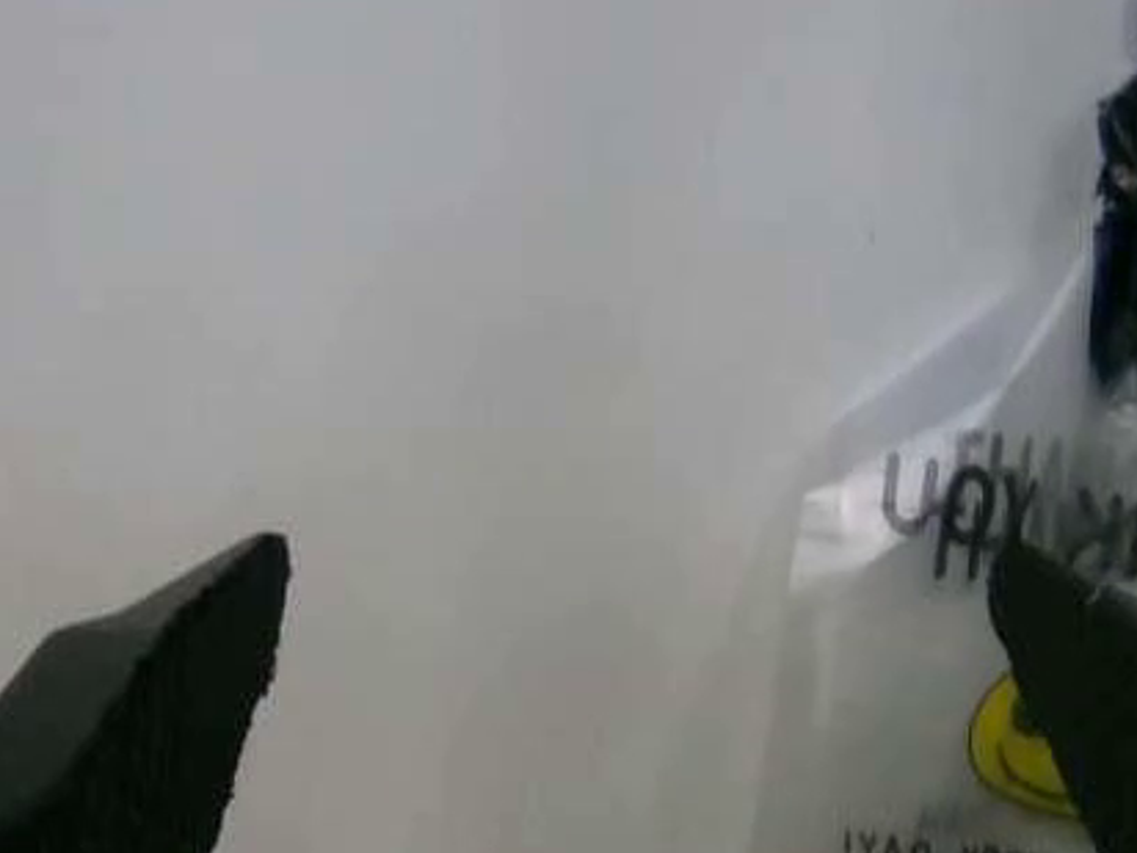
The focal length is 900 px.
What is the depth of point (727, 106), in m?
0.447
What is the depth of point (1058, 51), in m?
0.436
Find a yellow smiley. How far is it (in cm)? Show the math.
Location: (1011, 755)
Opposite edges: (981, 701), (1039, 811)
Apparent span = sqrt((1039 - 981)**2 + (811 - 701)**2) = 124 px
True span ~ 6.1 cm
Distance = focal length * true span / apparent span = 900 * 6.1 / 124 = 44.3 cm
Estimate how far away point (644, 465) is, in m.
0.480
